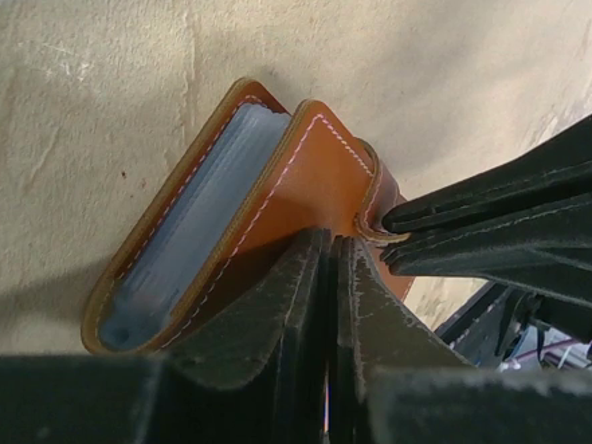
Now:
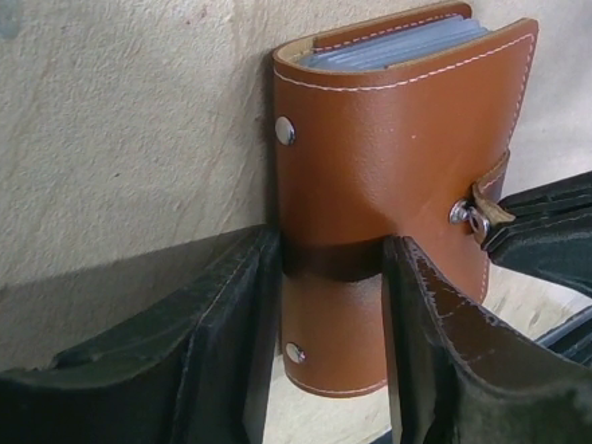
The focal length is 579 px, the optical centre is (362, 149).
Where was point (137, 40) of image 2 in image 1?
[92, 227]
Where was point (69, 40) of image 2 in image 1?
[36, 251]
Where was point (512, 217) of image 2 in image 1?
moved
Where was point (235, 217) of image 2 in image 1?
hidden
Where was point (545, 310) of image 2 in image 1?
hidden
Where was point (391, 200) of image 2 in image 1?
moved
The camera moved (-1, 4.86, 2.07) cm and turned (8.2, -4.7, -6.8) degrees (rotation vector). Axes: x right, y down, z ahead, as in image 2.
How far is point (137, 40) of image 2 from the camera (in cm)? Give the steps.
Same point in image 1: (92, 227)
Lens distortion: small
Corrected for the turn = (92, 227) rotated by (-8.2, 4.7, 6.8) degrees = (130, 279)
Shift in y = 279 - 40 = 239 px
Pixels from centre = 279 - 149 = 130 px
Depth = (focal length * move down - pixels from centre * move ahead) / shift = (579 * 4.86 - 130 * 2.07) / 239 = (2813.94 - 269.1) / 239 = 2544.84 / 239 = 10.6 cm
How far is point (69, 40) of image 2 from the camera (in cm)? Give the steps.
Same point in image 1: (36, 251)
Lens distortion: small
Corrected for the turn = (36, 251) rotated by (-8.2, 4.7, 6.8) degrees = (73, 296)
Shift in y = 296 - 40 = 256 px
Pixels from centre = 296 - 149 = 147 px
Depth = (focal length * move down - pixels from centre * move ahead) / shift = (579 * 4.86 - 147 * 2.07) / 256 = (2813.94 - 304.29) / 256 = 2509.65 / 256 = 9.8 cm
